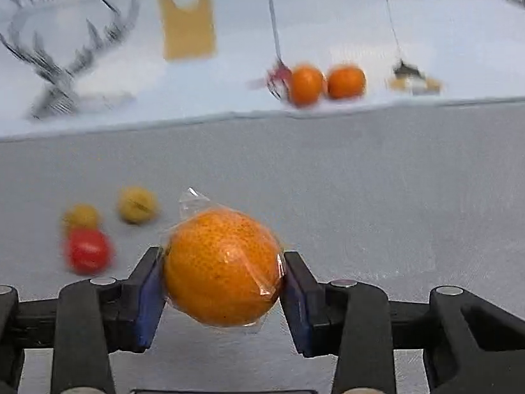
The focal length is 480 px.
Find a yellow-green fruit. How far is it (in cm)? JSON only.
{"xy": [138, 207], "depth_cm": 31.9}
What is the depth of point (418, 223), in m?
0.290
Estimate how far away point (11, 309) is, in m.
0.082
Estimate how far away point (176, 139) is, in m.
0.415
